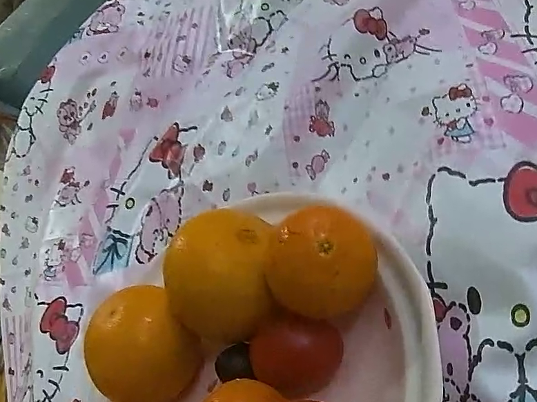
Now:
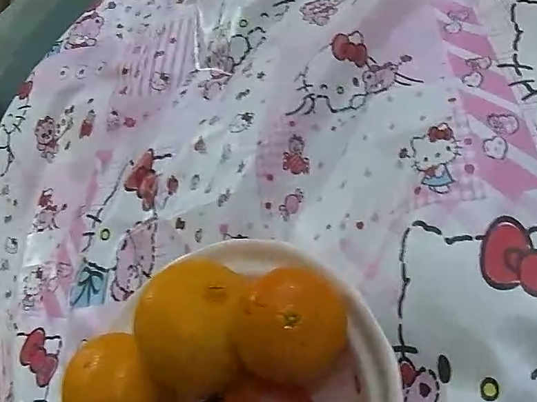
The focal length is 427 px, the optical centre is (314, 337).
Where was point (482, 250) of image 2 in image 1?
[505, 190]
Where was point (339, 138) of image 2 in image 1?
[363, 103]
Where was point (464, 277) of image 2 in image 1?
[489, 216]
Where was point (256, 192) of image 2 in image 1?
[283, 153]
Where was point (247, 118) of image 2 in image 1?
[273, 87]
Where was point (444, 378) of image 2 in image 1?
[474, 310]
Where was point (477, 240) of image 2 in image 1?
[499, 182]
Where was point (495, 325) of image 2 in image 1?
[521, 255]
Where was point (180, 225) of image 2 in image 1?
[207, 187]
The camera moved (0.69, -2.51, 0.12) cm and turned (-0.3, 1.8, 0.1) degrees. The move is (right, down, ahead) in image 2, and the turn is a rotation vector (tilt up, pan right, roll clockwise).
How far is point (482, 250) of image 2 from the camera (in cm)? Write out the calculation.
Same point in image 1: (505, 190)
Lens distortion: too large to triangulate
Depth by eye: about 14.5 cm
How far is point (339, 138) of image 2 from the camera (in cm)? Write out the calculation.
Same point in image 1: (363, 103)
Lens distortion: too large to triangulate
Depth by eye: about 20.4 cm
